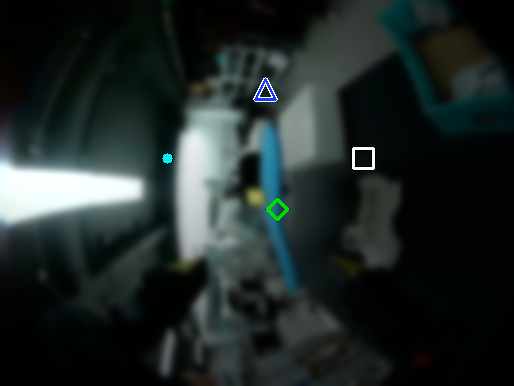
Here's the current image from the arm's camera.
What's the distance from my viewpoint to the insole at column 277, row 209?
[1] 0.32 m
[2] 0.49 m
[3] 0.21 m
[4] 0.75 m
[3] 0.21 m
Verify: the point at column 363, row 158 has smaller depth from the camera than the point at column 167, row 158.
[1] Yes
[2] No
[1] Yes
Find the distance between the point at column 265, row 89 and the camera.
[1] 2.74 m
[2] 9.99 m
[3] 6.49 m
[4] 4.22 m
[4] 4.22 m
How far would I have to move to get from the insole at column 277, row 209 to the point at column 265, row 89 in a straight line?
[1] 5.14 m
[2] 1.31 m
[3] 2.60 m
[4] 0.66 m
[1] 5.14 m
